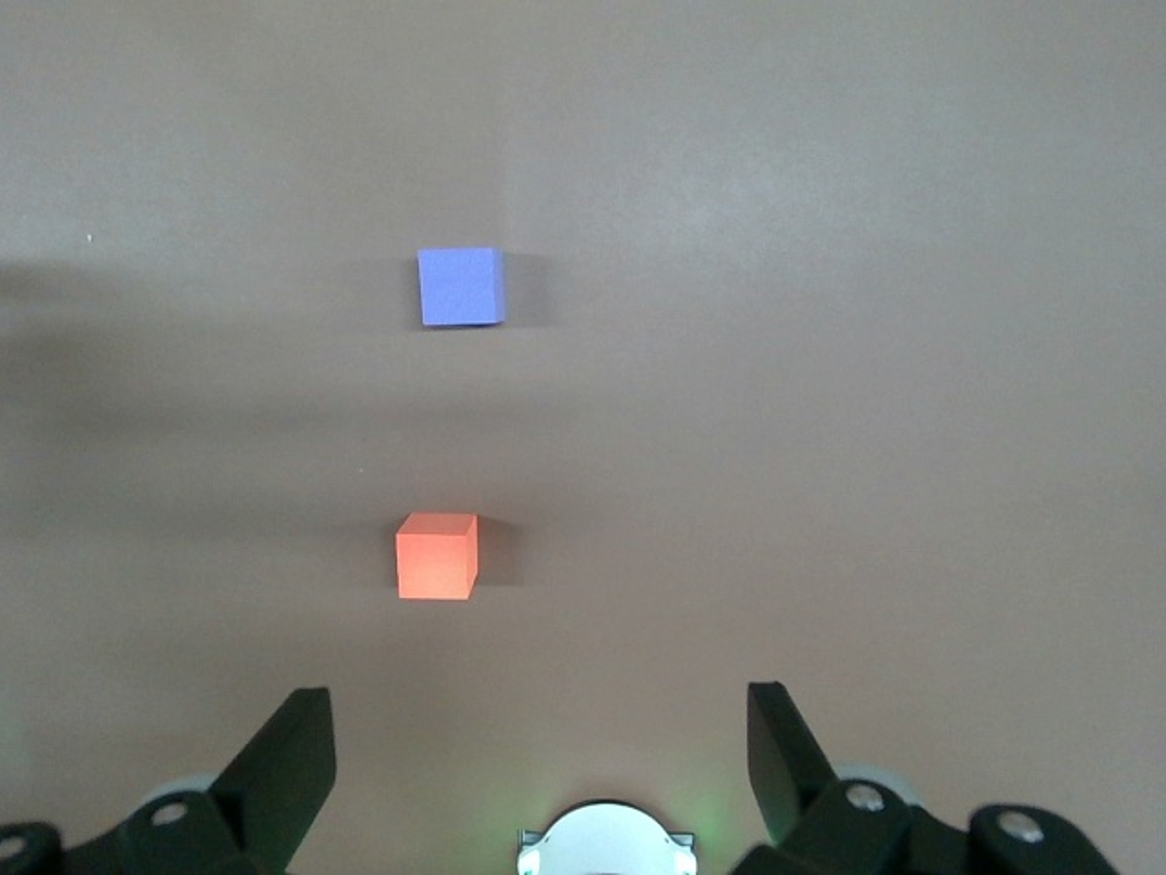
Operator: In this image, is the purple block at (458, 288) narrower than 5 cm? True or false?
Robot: False.
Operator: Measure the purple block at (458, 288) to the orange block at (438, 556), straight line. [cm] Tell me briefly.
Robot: Straight line: 23.0 cm.
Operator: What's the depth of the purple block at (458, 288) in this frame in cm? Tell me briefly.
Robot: That's 56.6 cm.
